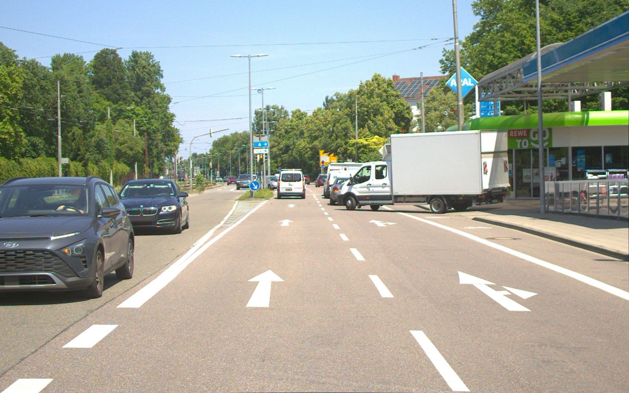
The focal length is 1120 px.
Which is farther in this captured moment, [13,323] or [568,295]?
[568,295]

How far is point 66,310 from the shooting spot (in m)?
12.4

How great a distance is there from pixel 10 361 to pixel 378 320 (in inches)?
160

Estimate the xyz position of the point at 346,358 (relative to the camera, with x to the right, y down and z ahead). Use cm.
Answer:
(28, 136, 930)

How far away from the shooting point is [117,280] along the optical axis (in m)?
16.0

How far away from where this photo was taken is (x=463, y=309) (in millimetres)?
12799

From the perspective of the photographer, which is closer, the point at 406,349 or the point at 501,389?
the point at 501,389

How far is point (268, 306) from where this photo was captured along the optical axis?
41.7 feet

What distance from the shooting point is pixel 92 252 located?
13.3m

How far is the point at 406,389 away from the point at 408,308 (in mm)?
4606

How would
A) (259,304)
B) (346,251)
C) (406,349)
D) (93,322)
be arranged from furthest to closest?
(346,251), (259,304), (93,322), (406,349)

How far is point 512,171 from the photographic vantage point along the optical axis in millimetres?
46049

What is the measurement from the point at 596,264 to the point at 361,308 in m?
7.97

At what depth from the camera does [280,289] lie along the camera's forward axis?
1468 centimetres

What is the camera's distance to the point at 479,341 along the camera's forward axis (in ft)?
33.8

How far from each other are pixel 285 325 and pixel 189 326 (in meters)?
0.95

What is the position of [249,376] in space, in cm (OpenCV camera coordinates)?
(-47, 137, 841)

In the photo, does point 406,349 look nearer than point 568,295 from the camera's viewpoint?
Yes

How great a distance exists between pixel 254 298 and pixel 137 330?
9.72ft

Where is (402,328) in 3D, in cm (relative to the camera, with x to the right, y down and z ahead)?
(88, 131, 1093)

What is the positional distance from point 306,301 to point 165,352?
4.05 meters

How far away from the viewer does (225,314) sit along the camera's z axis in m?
12.1

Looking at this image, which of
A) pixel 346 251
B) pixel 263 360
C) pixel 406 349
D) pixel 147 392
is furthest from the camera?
pixel 346 251
